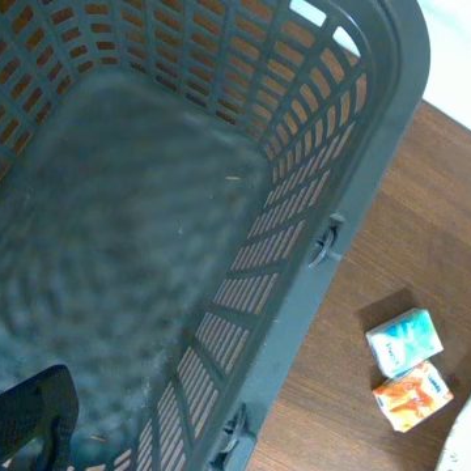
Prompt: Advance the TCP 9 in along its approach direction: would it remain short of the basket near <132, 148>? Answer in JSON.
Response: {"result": true}

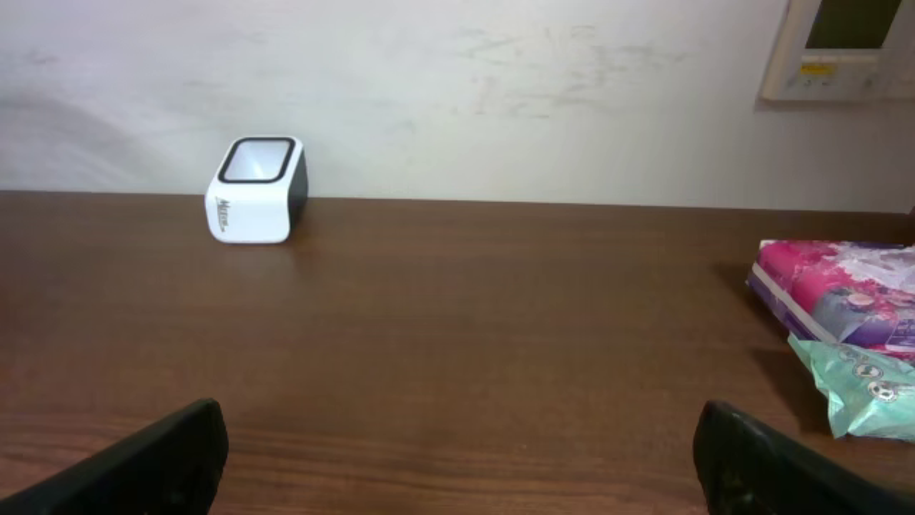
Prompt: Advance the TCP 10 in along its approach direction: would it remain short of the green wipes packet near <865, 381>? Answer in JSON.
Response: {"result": false}

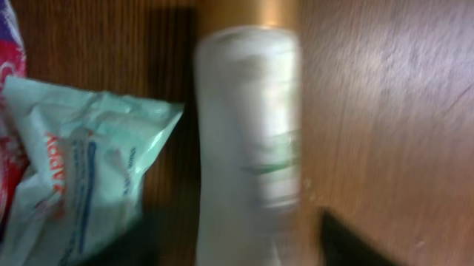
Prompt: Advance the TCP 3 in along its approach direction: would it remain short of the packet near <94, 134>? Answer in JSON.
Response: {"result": false}

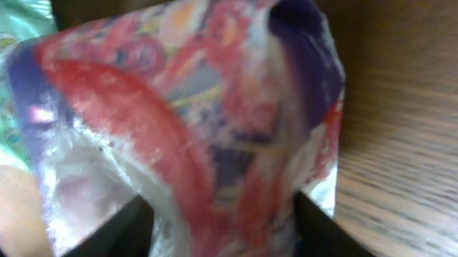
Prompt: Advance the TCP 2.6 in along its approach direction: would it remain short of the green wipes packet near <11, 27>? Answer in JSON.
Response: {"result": true}

